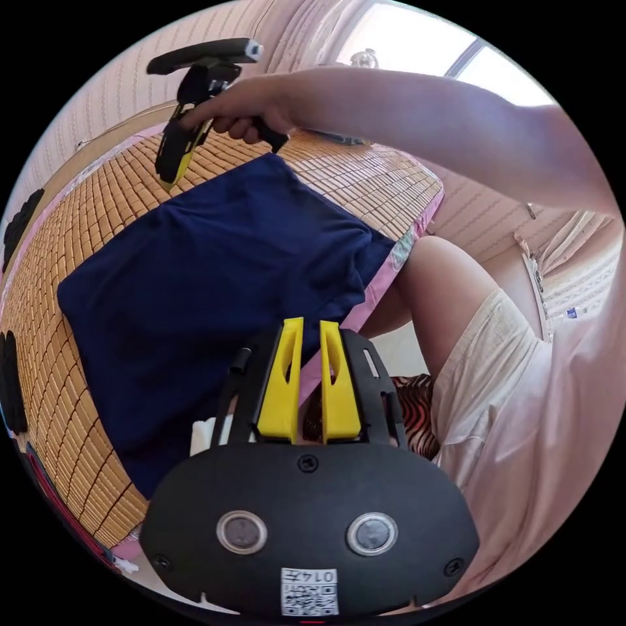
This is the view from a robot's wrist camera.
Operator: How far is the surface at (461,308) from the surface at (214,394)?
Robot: 0.371 meters
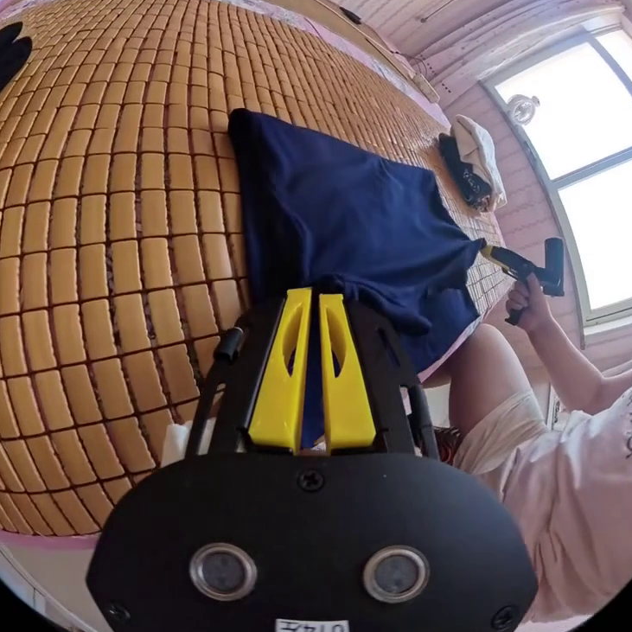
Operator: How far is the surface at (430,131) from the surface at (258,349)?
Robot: 1.040 meters
